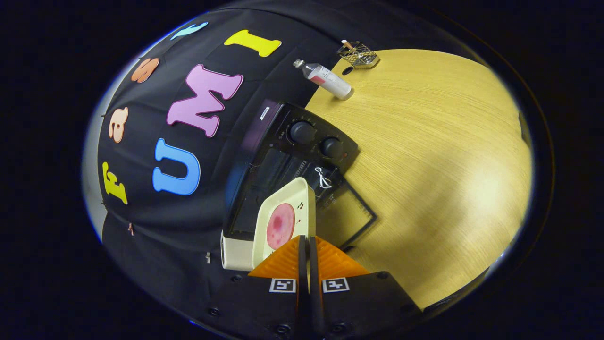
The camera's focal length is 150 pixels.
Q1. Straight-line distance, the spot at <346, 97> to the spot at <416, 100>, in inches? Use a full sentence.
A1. distance from the spot at <346, 97> to the spot at <416, 100> is roughly 8.7 in

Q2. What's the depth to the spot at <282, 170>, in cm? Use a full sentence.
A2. From where the picture was taken, the spot at <282, 170> is about 25.4 cm away.

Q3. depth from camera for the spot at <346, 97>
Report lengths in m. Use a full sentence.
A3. In camera coordinates, the spot at <346, 97> has a depth of 0.382 m.

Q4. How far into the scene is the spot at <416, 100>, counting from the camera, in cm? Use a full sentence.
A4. In this image, the depth of the spot at <416, 100> is roughly 20.6 cm.

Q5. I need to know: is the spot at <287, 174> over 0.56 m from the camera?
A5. no

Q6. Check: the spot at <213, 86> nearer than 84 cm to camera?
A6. yes

